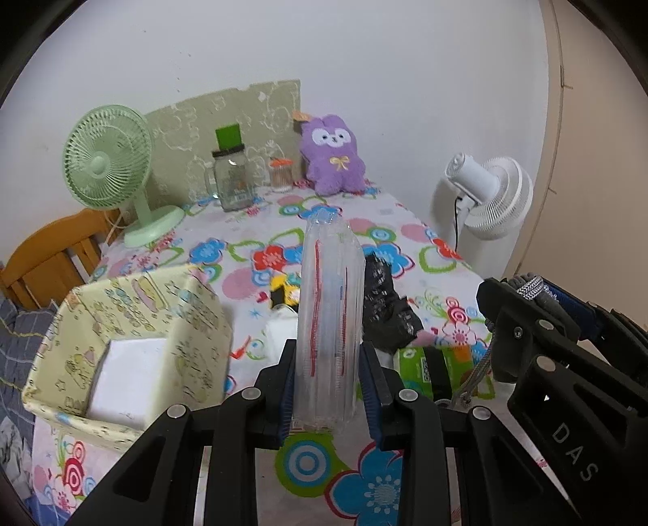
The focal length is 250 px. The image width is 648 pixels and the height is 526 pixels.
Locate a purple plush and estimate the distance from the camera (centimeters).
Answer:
(332, 153), 49.4 centimeters

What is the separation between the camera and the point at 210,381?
171 millimetres

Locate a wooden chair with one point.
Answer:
[53,254]

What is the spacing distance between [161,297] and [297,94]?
1.843 ft

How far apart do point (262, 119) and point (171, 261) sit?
40.3 centimetres

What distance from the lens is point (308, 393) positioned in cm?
10.1

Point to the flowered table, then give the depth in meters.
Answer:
[259,251], 0.373 meters

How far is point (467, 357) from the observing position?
7.48 inches

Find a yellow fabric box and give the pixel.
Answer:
(134, 331)

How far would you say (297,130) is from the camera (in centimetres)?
54.2

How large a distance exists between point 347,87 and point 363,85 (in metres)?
0.046

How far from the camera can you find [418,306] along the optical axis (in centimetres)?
27.5

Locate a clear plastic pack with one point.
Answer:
[328, 319]

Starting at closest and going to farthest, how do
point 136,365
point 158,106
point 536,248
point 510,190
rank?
1. point 136,365
2. point 158,106
3. point 510,190
4. point 536,248

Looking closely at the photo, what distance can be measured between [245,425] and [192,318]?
0.128 m

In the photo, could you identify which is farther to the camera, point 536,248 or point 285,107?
point 536,248

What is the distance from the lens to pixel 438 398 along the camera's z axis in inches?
6.64

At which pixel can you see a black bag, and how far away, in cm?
(385, 307), 23.8 cm

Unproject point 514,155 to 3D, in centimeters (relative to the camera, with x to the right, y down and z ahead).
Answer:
(78.9, -53.5, 71.9)

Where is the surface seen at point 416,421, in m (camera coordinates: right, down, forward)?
(0.027, 0.041, 0.062)

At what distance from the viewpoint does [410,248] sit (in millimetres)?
363

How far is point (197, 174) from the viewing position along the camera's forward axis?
54.0 centimetres

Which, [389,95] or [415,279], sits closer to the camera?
[415,279]
